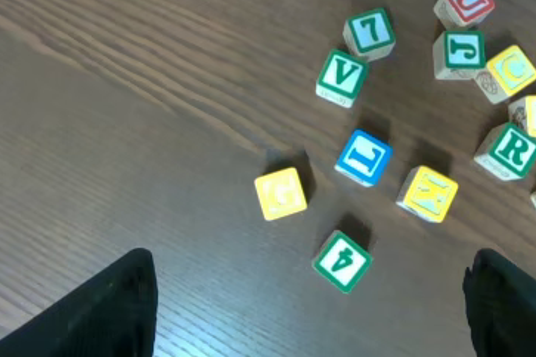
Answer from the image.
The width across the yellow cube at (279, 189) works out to 0.030m.
